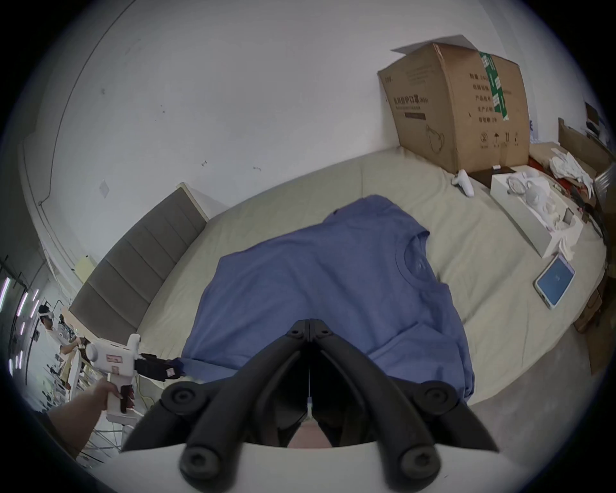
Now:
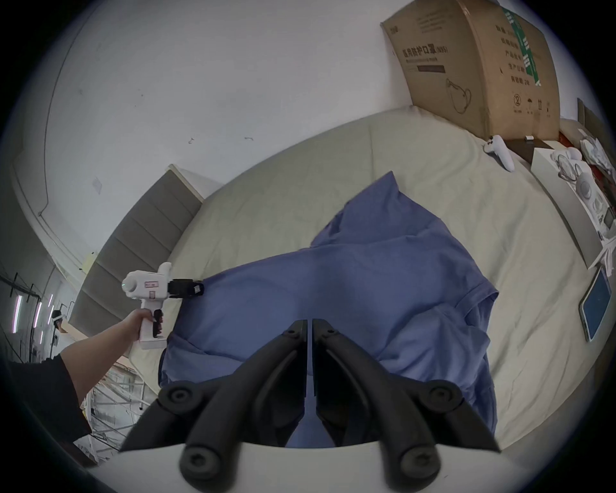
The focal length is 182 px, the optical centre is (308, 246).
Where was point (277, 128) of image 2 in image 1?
[282, 162]
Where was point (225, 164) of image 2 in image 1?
[233, 189]
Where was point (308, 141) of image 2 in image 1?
[309, 175]
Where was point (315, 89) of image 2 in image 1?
[318, 129]
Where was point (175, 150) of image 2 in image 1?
[188, 169]
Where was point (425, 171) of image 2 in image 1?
[401, 201]
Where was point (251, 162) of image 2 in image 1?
[257, 189]
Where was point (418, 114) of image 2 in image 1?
[403, 154]
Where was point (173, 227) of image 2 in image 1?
[180, 240]
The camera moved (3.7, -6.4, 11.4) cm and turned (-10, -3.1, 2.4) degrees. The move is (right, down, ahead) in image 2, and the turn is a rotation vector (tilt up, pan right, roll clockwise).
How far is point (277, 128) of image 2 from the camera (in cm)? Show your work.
Same point in image 1: (282, 162)
Lens distortion: too large to triangulate
Depth by eye ≈ 86.1 cm
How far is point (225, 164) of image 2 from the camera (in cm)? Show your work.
Same point in image 1: (233, 189)
Lens distortion: too large to triangulate
Depth by eye ≈ 101.8 cm
